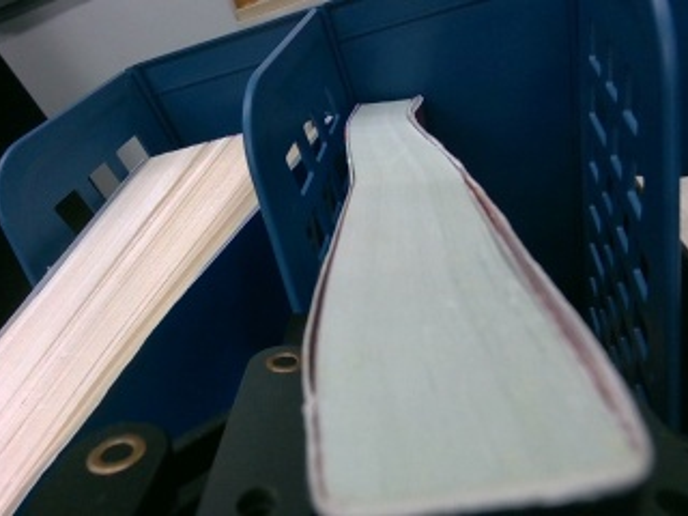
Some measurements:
Looking at the spot at pixel (132, 147) and the spot at pixel (269, 396), the one further back is the spot at pixel (132, 147).
From the viewpoint of this photo, the spot at pixel (678, 392) is 9.8 centimeters away.
The range from the camera to the spot at pixel (553, 158) is 17.6 centimeters.
The distance between the lens and the spot at pixel (534, 213) is 19.4 centimeters.
Seen from the camera, the spot at pixel (267, 158) lies at a depth of 11.0 centimeters.
The spot at pixel (553, 158) and the spot at pixel (24, 24) sit about 159.3 centimeters from each other.
The depth of the spot at pixel (24, 24) is 130.1 centimeters.
